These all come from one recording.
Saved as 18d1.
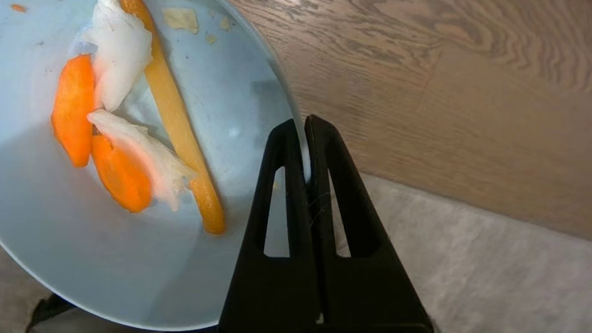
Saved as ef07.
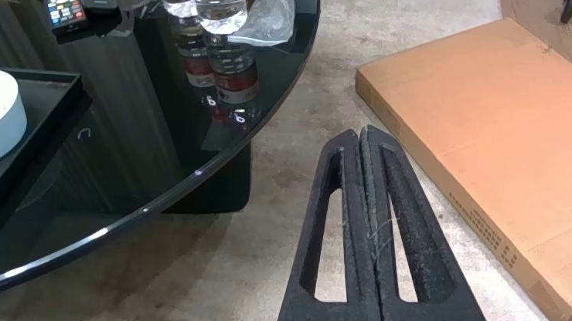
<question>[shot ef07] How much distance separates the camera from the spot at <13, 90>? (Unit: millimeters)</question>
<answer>542</answer>
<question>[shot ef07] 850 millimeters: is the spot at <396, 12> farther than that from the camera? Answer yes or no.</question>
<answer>Yes</answer>
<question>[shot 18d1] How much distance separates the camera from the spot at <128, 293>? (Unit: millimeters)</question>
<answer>141</answer>
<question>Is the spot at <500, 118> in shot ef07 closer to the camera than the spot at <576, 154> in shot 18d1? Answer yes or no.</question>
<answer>No</answer>
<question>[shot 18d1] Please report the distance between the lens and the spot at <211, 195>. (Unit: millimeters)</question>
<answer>153</answer>
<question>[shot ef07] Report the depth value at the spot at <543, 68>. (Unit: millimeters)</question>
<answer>1124</answer>
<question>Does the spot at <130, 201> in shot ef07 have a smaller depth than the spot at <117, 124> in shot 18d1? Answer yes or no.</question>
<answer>No</answer>
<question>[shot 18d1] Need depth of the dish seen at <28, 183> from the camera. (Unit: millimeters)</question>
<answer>142</answer>
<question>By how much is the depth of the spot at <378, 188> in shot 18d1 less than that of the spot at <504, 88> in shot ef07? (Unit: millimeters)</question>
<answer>289</answer>
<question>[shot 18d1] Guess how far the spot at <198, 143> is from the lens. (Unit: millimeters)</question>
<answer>155</answer>
